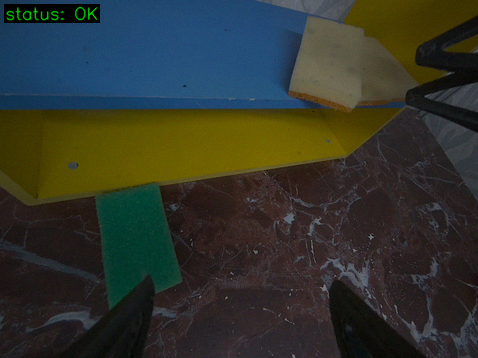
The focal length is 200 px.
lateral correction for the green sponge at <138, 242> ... 4.3 in left
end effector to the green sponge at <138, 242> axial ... 4.3 in
